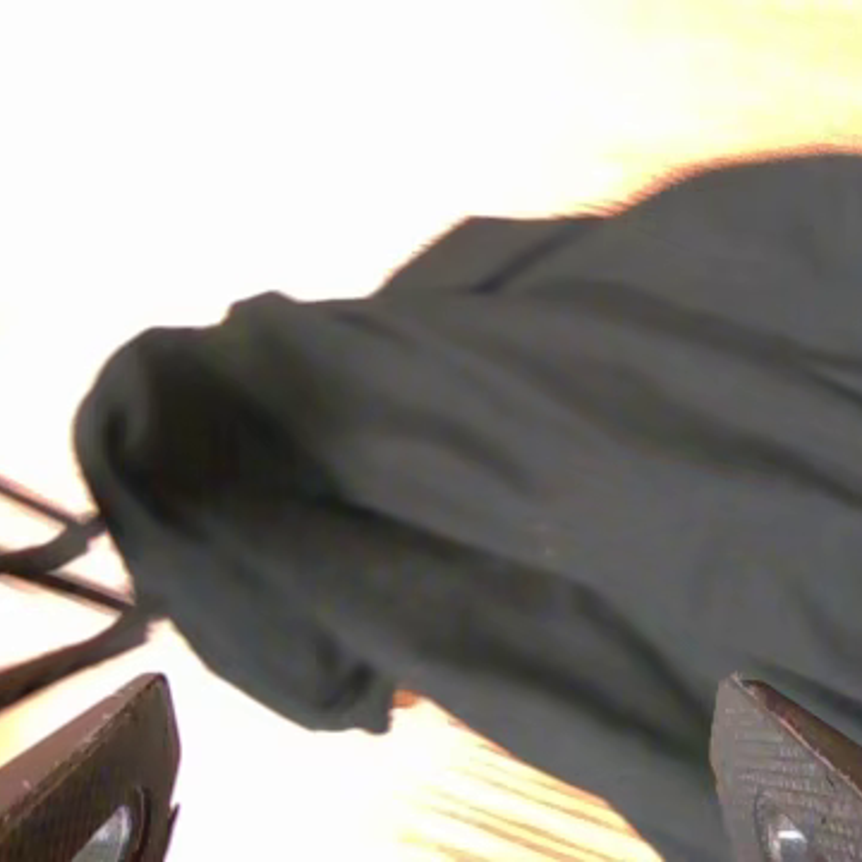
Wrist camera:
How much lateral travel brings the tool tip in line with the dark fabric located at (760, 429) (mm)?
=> 106mm right.
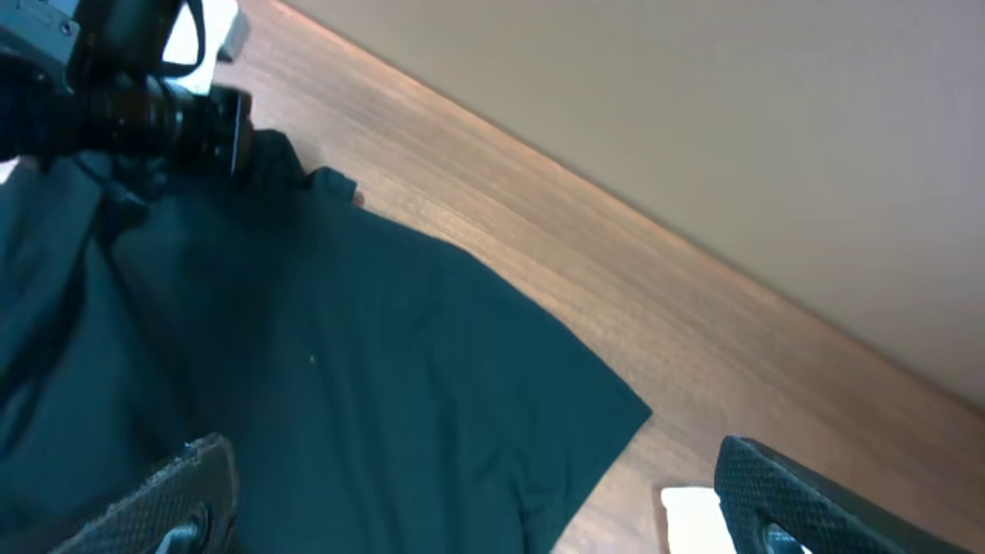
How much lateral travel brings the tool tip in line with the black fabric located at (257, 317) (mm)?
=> 194mm left.
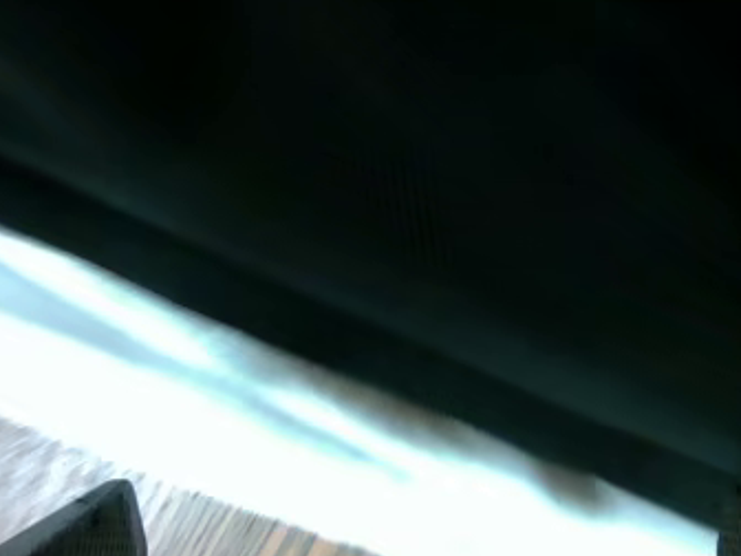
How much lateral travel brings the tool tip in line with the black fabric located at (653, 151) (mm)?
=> 29mm right.
